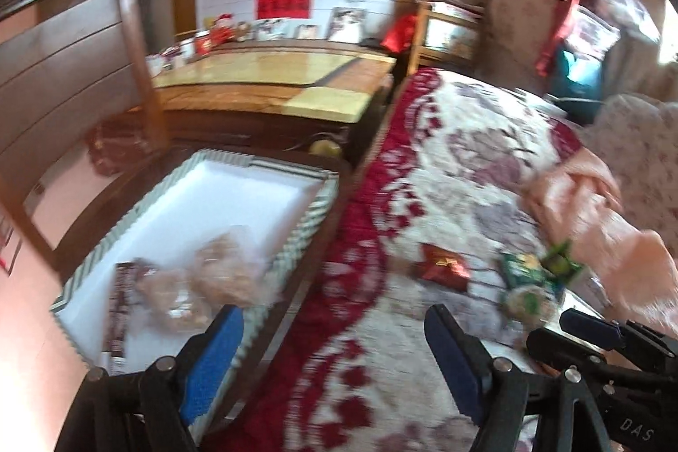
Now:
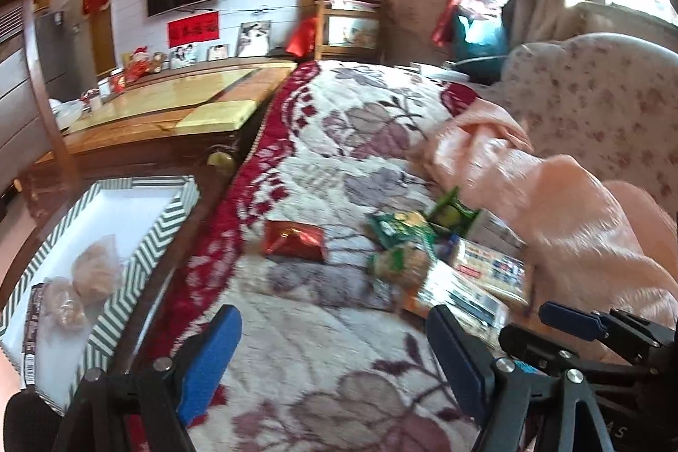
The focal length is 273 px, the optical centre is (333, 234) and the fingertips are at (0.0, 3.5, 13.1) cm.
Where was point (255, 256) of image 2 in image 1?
[404, 277]
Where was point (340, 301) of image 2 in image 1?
[480, 334]
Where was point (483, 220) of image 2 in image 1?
[584, 275]
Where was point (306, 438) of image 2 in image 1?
out of view
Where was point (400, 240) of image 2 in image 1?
[524, 281]
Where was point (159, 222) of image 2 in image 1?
[301, 221]
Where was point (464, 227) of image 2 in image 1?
[567, 278]
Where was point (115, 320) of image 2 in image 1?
[249, 331]
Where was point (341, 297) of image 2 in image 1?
[481, 330]
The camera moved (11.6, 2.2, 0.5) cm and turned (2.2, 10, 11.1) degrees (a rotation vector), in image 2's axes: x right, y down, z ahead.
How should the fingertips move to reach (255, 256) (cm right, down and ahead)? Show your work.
Same point in image 1: (404, 277)
Lens distortion: small
Without the rotation = (404, 277) rotated by (-2.2, -10, -11.1) degrees = (363, 277)
Disparity in x = 363 - 255 = 108 px
Pixels from centre = 363 - 333 = 30 px
Depth = (focal length · move right - pixels from centre · move ahead) / disparity = (273 · 11.6 - 30 · 0.5) / 108 = (3166.8 - 15) / 108 = 3151.8 / 108 = 29.2 cm
Right of the camera = (x - centre x) · depth / focal length = (255 - 333) · 29.2 / 273 = -8.3 cm
Down from the camera = (y - centre y) · depth / focal length = (256 - 234) · 29.2 / 273 = 2.4 cm
From the fingertips = (right, down, depth) - fingertips = (-8.3, 2.4, 29.2) - (0.0, 3.5, 13.1) = (-8.3, -1.1, 16.1) cm
Would the fingertips close on that exact spot? no
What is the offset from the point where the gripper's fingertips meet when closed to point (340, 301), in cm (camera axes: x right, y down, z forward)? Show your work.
Same point in image 1: (480, 334)
Lens distortion: too large to triangulate
Depth by eye ≈ 24.6 cm
Right of the camera = (x - centre x) · depth / focal length = (340 - 333) · 24.6 / 273 = 0.6 cm
Down from the camera = (y - centre y) · depth / focal length = (301 - 234) · 24.6 / 273 = 6.0 cm
From the fingertips = (right, down, depth) - fingertips = (0.6, 6.0, 24.6) - (0.0, 3.5, 13.1) = (0.6, 2.5, 11.5) cm
Would the fingertips close on that exact spot? no
